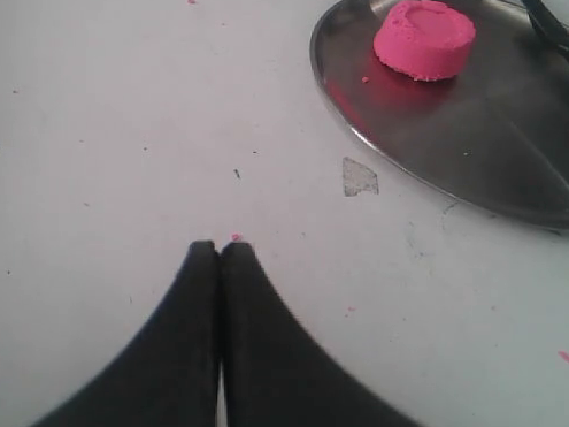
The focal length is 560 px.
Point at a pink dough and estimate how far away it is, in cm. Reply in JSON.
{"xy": [423, 42], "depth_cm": 39.5}
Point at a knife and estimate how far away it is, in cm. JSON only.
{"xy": [545, 24], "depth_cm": 47.6}
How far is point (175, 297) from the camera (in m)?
0.092
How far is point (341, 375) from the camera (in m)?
0.072
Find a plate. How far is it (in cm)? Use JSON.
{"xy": [492, 135], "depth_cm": 37.7}
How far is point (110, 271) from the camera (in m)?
0.267
